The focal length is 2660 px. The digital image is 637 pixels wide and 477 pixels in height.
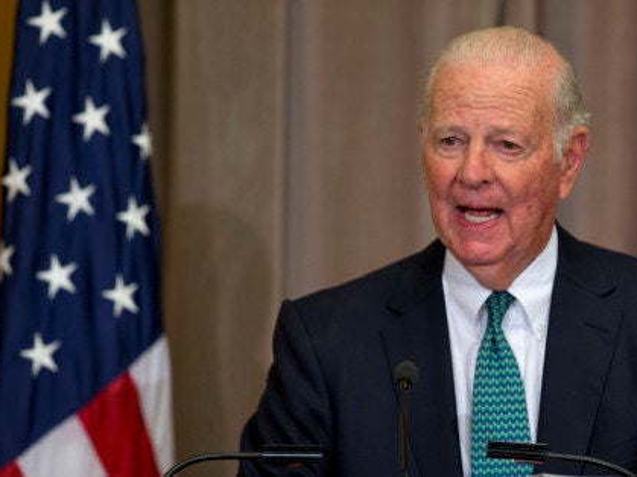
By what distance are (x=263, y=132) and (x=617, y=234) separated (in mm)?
1205

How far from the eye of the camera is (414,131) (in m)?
8.75

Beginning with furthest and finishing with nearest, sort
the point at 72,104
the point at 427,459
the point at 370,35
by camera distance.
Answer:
the point at 370,35 > the point at 72,104 > the point at 427,459

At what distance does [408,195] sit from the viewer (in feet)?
28.7

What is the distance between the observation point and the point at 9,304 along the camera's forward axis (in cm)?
726

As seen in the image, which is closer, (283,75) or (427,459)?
(427,459)

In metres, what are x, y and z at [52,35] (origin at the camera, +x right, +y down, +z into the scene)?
(-0.74, -0.56, 7.39)

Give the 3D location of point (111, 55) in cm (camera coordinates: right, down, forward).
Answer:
(-58, -51, 746)

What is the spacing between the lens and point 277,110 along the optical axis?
8667 mm

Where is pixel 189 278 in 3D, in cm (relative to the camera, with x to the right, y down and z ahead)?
(-42, 13, 868)

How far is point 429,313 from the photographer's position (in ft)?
19.5

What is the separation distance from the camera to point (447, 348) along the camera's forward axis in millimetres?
5832

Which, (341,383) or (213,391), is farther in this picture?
(213,391)

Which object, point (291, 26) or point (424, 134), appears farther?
point (291, 26)

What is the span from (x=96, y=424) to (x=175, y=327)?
1.39 metres

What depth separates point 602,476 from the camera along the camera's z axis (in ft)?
17.7

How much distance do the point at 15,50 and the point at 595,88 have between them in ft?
6.46

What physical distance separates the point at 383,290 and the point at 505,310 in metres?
0.38

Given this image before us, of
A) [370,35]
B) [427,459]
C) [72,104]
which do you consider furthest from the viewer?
[370,35]

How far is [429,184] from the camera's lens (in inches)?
230

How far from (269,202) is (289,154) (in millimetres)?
224

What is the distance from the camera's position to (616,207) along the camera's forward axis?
842 centimetres

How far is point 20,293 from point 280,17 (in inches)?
71.2
